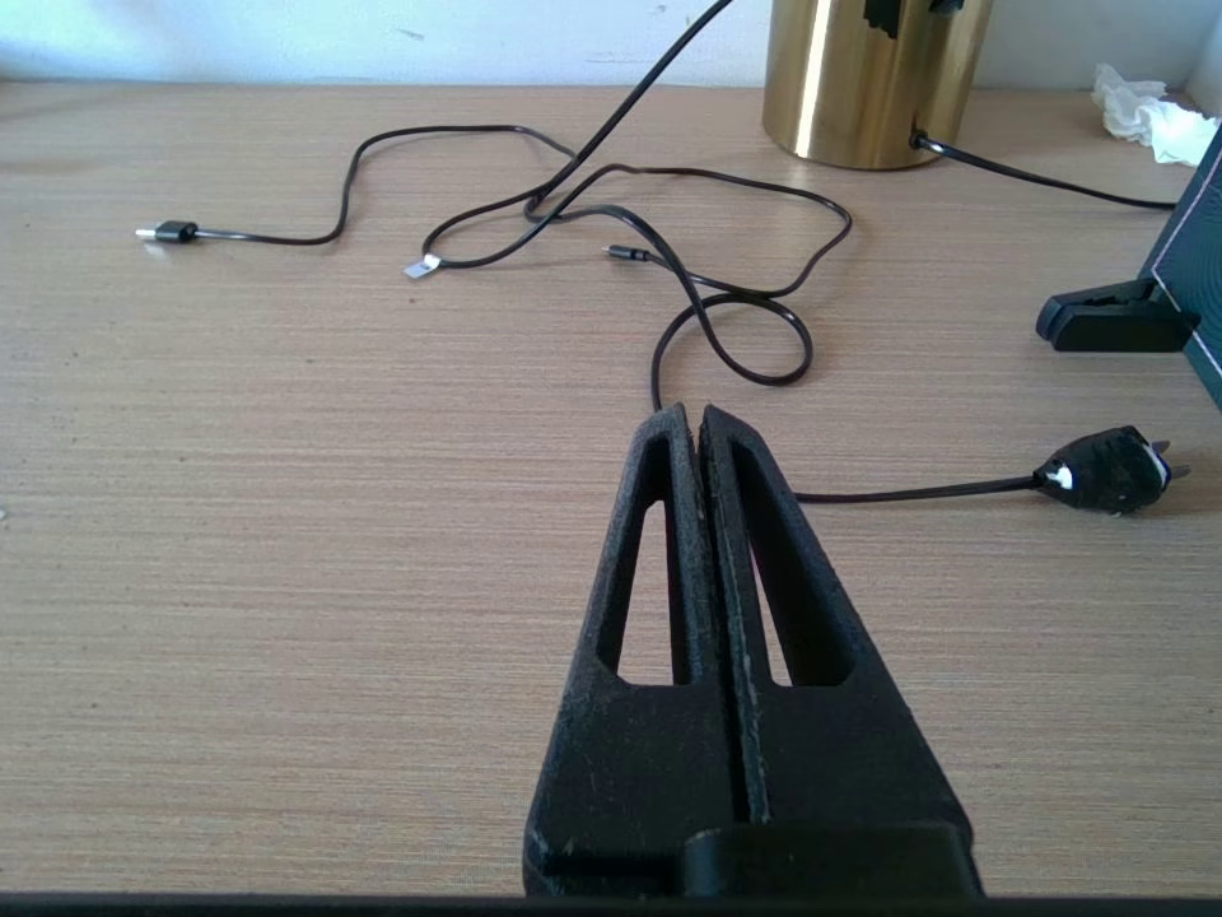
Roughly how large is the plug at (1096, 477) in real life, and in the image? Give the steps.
Actual size ≈ 4.5 cm
Endpoints: (1044, 493), (1163, 457)
Size in pixels = sqrt((1163 - 1044)^2 + (493 - 457)^2) = 124 px
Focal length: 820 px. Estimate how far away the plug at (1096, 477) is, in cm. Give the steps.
Depth = focal length * actual size / size in pixels = 820 * 4.5 / 124 = 29.8 cm
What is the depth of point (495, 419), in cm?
34.7
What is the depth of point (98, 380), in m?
0.37
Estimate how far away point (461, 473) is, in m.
0.33
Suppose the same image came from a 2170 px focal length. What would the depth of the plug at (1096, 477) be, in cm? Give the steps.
Depth = focal length * actual size / size in pixels = 2170 * 4.5 / 124 = 78.8 cm
